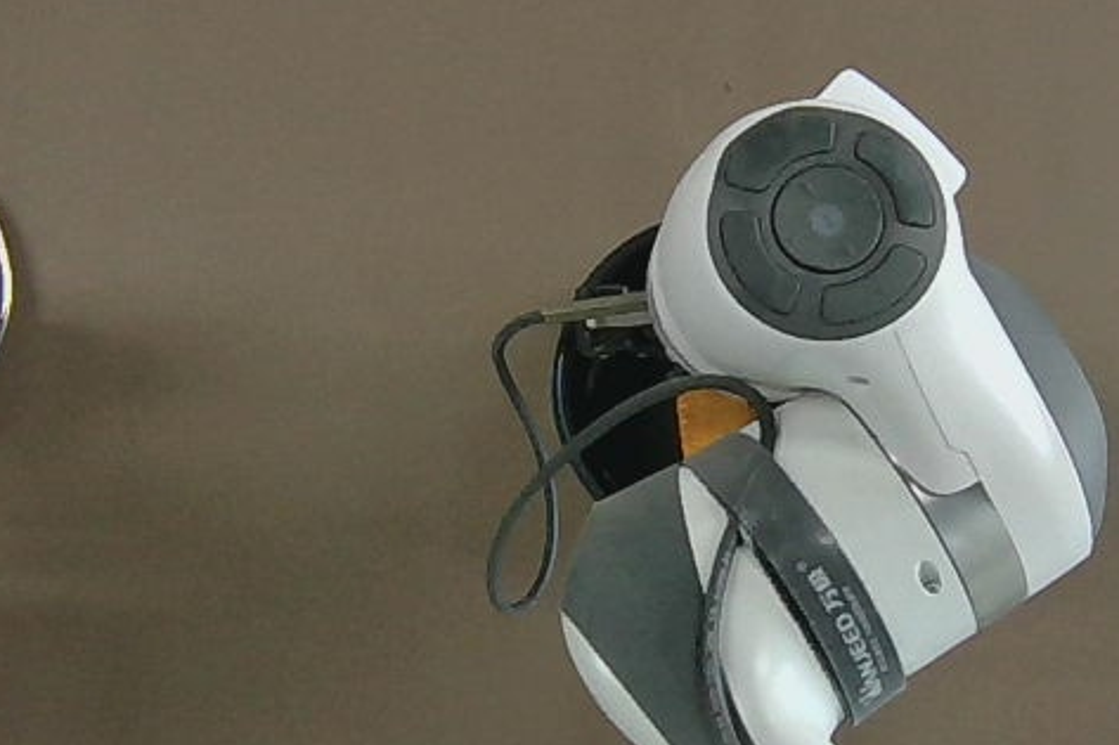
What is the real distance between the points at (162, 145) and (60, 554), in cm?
22.9
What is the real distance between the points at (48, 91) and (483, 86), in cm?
24.0
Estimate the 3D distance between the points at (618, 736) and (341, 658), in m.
0.152
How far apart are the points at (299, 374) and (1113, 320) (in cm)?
44.5
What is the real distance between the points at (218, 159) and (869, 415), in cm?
53.3
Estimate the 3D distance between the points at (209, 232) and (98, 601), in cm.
20.7
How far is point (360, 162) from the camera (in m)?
0.893
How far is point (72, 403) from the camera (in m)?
0.870
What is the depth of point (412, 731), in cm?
85.5
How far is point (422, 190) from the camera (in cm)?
89.2
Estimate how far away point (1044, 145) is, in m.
0.901
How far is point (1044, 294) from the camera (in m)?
0.892
